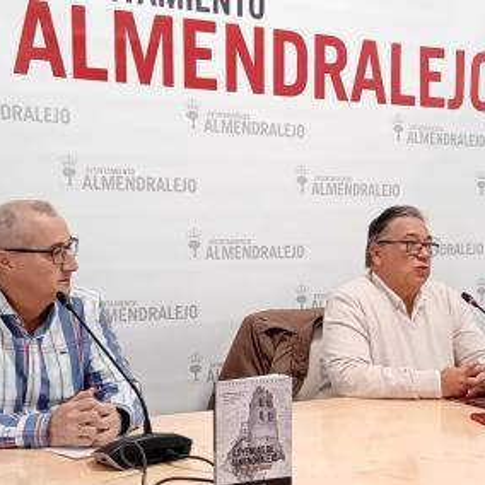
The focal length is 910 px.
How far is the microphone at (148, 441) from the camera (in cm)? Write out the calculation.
Edge pixels: (57, 297), (190, 452)
True size across the view ≈ 37.2 cm
Apparent size = sqrt((190 - 57)^2 + (452 - 297)^2) = 204 px
Depth = focal length * true size / apparent size = 910 * 37.2 / 204 = 165.9 cm
